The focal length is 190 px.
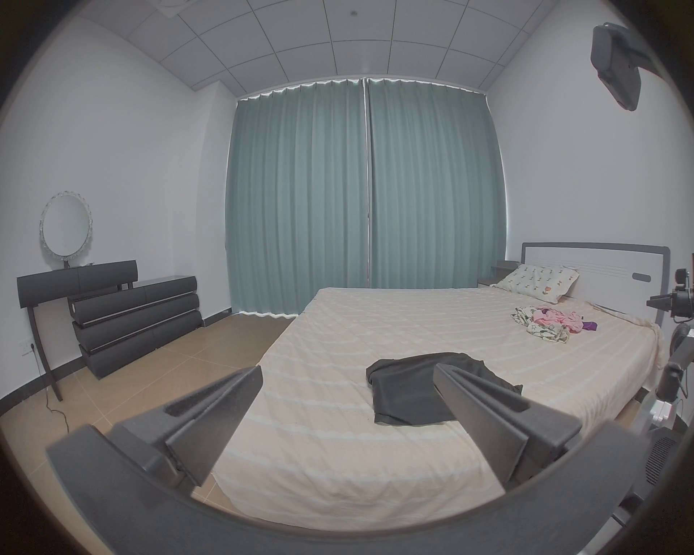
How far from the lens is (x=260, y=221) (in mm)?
1958

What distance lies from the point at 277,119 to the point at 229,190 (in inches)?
41.22

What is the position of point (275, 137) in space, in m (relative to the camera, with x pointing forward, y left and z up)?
(1.802, 0.828, 1.650)

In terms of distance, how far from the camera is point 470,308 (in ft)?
3.22

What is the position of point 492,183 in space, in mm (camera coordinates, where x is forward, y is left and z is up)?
(1693, -1704, 1100)

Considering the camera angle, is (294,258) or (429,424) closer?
(429,424)

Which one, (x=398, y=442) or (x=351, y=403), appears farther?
(x=351, y=403)

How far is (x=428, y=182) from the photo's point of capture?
1.76 meters

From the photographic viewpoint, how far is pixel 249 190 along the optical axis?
75.21 inches

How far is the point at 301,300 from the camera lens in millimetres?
2063

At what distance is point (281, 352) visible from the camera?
0.54 m

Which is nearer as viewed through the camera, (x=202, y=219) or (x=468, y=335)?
(x=468, y=335)

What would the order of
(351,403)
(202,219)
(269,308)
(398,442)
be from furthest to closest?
(269,308) > (202,219) > (351,403) > (398,442)

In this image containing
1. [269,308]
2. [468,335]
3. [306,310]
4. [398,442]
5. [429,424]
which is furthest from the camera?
[269,308]

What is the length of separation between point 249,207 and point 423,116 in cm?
228.7

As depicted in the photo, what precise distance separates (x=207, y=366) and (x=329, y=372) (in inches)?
44.09

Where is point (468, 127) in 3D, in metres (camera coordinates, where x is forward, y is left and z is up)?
(1.604, -1.452, 1.795)

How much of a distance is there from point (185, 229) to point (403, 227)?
89.83 inches

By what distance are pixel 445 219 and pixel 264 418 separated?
2.13 meters

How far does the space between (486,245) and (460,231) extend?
38.5 cm

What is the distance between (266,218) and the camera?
76.76 inches

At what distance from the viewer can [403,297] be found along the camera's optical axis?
131.7 centimetres

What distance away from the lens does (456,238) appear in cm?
182.6
